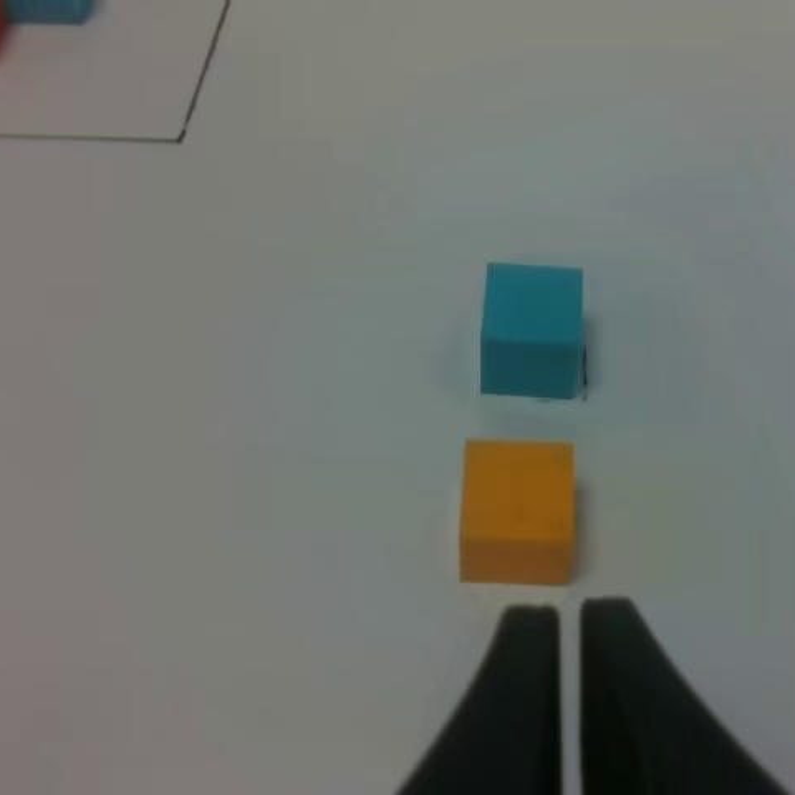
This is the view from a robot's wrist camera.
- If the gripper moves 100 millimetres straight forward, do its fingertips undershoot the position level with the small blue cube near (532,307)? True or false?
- True.
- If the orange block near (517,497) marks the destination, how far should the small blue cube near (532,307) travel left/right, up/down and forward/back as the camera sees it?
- Left: 6 millimetres, then down: 73 millimetres, then back: 52 millimetres.
